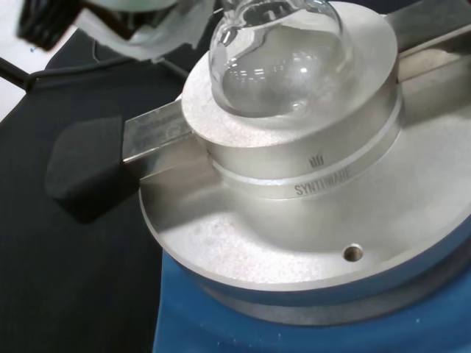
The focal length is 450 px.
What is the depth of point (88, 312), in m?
0.270
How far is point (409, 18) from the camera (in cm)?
16.0
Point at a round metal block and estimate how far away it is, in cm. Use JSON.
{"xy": [295, 154], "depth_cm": 14.2}
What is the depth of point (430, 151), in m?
0.148
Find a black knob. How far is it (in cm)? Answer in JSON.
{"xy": [85, 169], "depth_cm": 16.8}
